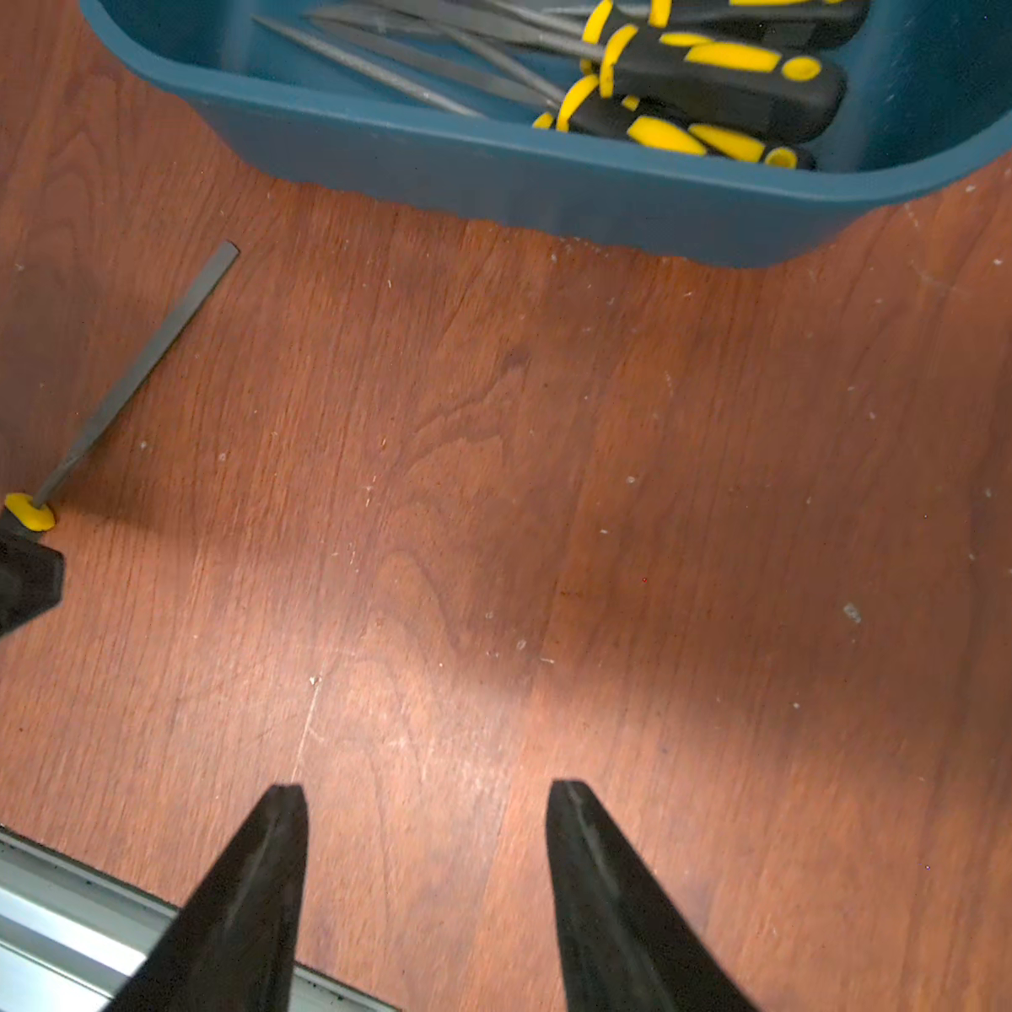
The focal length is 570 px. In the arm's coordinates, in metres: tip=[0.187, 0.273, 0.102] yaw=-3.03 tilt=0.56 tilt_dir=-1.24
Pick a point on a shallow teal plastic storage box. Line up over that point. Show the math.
Shallow teal plastic storage box: at (960, 72)
Where the gripper would land: (477, 687)
Offset right in the picture ≈ 0.127 m
Offset up in the picture ≈ 0.158 m
Picture right, in the arm's axes = (cos(yaw), sin(yaw)) = (cos(-3.03), sin(-3.03)) = (-0.994, -0.111)
Picture up, in the arm's axes = (-sin(yaw), cos(yaw)) = (0.111, -0.994)
Move = offset right × picture right + offset up × picture up = 0.127 × (-0.994, -0.111) + 0.158 × (0.111, -0.994) = (-0.109, -0.171) m
Target = tip + move = (0.187, 0.273) + (-0.109, -0.171) = (0.078, 0.102) m
Length of the move = √((-0.109)² + (-0.171)²) = 0.203 m
Already lined up (within 0.02 m)? 0.203 ≥ 0.02, so no
